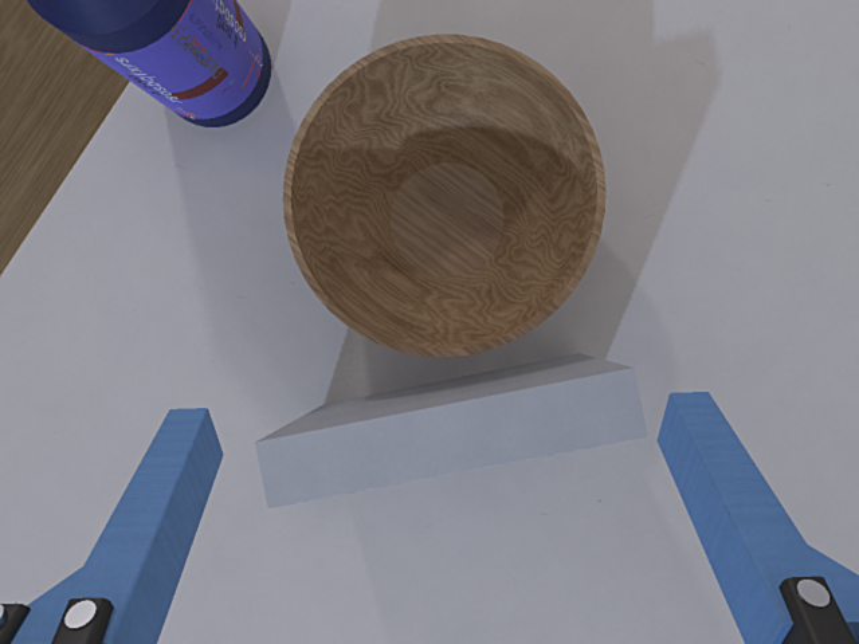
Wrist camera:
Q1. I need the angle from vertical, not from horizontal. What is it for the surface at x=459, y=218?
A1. ~90 degrees.

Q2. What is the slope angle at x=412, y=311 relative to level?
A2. ~54 degrees.

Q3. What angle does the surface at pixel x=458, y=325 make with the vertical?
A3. ~31 degrees.

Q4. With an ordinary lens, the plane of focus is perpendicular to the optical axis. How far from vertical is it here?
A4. ~86 degrees.

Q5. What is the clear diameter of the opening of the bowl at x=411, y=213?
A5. ~139 millimetres.

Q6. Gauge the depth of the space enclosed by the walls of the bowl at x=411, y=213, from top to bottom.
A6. ~64 millimetres.

